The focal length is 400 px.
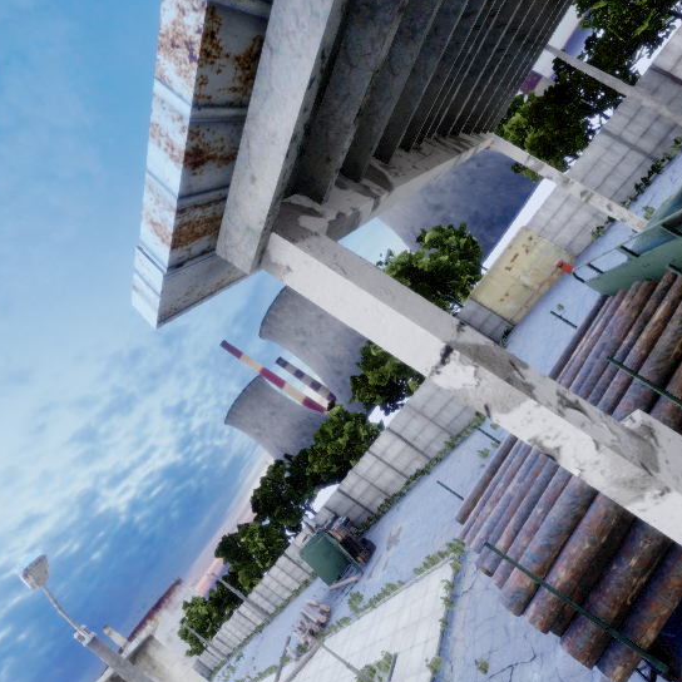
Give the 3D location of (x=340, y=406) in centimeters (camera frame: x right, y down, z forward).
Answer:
(-9, 532, 3189)

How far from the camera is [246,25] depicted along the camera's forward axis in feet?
6.08

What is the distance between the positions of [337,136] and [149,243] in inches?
64.5

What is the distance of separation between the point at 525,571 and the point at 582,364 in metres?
3.97

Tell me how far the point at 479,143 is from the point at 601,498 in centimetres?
863

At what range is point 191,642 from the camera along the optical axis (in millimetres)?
72148

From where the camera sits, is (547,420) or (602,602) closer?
(547,420)

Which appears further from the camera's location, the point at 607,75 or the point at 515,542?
the point at 607,75

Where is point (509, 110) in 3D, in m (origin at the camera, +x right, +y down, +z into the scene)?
(12.44, -16.97, 30.81)

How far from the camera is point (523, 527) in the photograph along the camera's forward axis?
588cm

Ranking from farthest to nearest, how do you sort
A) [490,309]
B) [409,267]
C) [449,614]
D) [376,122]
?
1. [409,267]
2. [490,309]
3. [449,614]
4. [376,122]

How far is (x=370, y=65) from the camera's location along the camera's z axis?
2.81m

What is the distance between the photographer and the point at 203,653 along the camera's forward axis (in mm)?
67573

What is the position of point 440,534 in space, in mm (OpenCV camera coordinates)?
(4494, 8808, 17978)

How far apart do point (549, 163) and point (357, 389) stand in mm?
22403

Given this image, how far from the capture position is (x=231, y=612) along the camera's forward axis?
207ft

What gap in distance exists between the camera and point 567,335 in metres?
19.3

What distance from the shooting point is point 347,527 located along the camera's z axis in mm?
25749

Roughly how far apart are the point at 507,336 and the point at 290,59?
30.1 meters

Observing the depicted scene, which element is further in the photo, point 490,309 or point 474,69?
point 490,309

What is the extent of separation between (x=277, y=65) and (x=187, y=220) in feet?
2.98

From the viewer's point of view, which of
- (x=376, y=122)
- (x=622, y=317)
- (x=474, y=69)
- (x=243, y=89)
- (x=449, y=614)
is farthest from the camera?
(x=449, y=614)

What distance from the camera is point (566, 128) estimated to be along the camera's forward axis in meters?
25.2
